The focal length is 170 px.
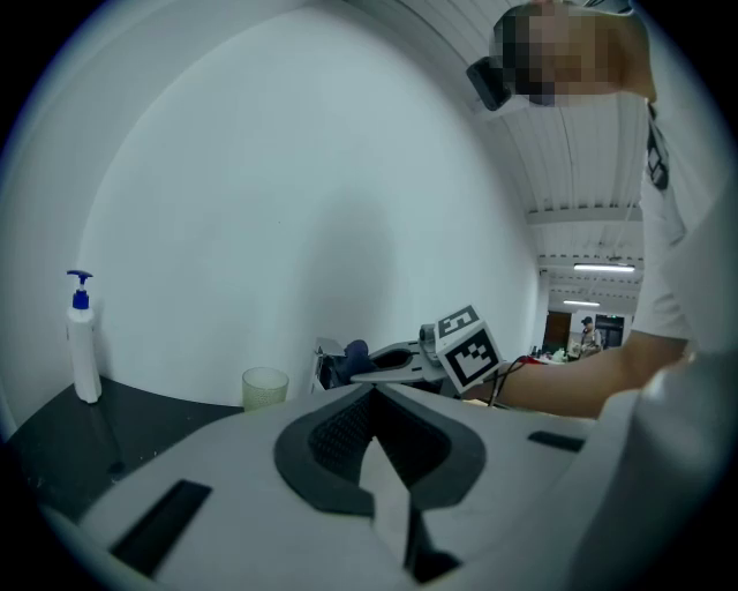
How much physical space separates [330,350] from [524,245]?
2187mm

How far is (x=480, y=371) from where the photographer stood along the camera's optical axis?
0.558ft

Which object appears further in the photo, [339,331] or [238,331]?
[339,331]

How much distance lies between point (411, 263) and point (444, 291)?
0.209 m

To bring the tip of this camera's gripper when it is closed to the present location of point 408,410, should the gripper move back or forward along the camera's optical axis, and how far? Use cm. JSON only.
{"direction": "back", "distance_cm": 4.3}

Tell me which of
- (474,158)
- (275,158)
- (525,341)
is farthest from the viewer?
(525,341)

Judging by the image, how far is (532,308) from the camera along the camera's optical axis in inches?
78.96

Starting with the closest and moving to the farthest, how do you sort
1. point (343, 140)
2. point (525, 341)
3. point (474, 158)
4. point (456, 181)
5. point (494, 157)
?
point (343, 140) < point (456, 181) < point (474, 158) < point (494, 157) < point (525, 341)

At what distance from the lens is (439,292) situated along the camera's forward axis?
1.992 feet

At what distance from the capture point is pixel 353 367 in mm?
225

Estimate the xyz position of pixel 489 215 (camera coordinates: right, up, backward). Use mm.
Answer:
(711, 484, -865)

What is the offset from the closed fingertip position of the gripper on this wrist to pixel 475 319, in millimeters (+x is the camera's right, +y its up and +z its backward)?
(112, 27, -69)

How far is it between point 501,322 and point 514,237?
31.00 inches

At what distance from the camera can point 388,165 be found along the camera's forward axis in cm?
43.9

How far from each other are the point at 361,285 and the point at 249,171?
0.354 metres

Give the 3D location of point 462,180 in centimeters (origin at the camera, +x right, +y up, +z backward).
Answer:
(43.8, 54.8, -67.8)

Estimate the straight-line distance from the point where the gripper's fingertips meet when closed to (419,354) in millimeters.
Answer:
138

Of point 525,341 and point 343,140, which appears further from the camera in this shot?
point 525,341

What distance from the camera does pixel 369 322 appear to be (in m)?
0.449

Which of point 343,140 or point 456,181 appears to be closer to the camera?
point 343,140

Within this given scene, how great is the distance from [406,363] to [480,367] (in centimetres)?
9.3

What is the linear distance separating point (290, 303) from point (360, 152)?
0.423 meters

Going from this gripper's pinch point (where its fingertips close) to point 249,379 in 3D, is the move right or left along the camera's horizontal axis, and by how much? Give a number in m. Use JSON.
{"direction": "left", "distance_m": 0.225}

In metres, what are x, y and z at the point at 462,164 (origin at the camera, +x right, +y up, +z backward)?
(0.461, 0.656, -0.683)

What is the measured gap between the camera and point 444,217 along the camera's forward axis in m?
0.598

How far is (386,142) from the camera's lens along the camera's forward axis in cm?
43.0

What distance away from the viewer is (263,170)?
0.276 meters
